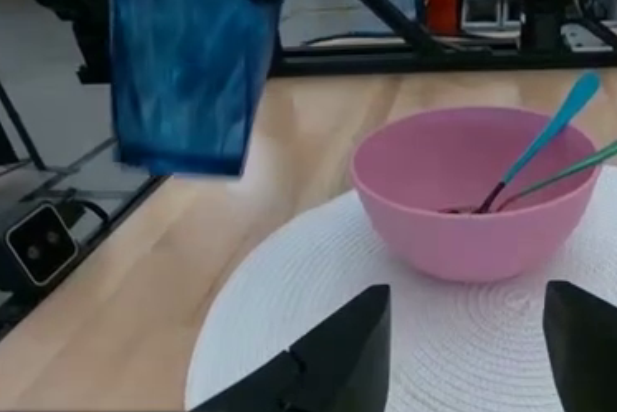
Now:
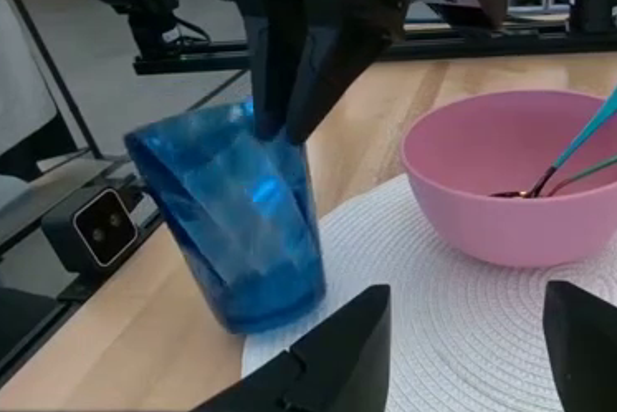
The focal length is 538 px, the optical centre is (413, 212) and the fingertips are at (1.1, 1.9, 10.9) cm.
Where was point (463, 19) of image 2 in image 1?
[417, 33]
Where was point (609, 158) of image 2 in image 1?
[555, 173]
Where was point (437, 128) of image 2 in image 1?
[389, 143]
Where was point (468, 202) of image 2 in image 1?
[418, 218]
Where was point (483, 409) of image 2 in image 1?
out of view
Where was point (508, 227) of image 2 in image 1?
[458, 242]
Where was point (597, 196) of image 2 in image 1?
[544, 210]
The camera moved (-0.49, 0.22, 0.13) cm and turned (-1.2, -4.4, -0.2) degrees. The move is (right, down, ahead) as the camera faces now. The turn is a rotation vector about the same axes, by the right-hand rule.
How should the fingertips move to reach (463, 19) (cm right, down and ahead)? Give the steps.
In image 1: (417, 33)
Lens distortion: small
Without the rotation = (417, 33) rotated by (1.2, 4.4, 0.2) degrees = (459, 20)
Disparity in x = 459 - 463 = -4 px, too small to triangulate
Depth by eye ~ 26.4 cm
Right of the camera = (x - centre x) * depth / focal length = (463 - 413) * 26.4 / 538 = 2.5 cm
Down from the camera = (y - centre y) * depth / focal length = (19 - 212) * 26.4 / 538 = -9.5 cm
From the fingertips = (right, down, depth) - fingertips = (2.5, -9.5, 26.4) - (1.1, 1.9, 10.9) = (1.4, -11.4, 15.5) cm
If I closed now, would that point be between the fingertips? no
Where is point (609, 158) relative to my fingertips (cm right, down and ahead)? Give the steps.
In image 1: (555, 173)
Lens distortion: small
Without the rotation = (555, 173) rotated by (1.2, 4.4, 0.2) degrees = (601, 161)
Disparity in x = 601 - 609 = -8 px, too small to triangulate
Depth by eye ~ 31.1 cm
Right of the camera = (x - centre x) * depth / focal length = (609 - 413) * 31.1 / 538 = 11.3 cm
Down from the camera = (y - centre y) * depth / focal length = (158 - 212) * 31.1 / 538 = -3.1 cm
From the fingertips = (right, down, depth) - fingertips = (11.3, -3.1, 31.1) - (1.1, 1.9, 10.9) = (10.2, -5.0, 20.2) cm
If I closed now, would that point be between the fingertips? no
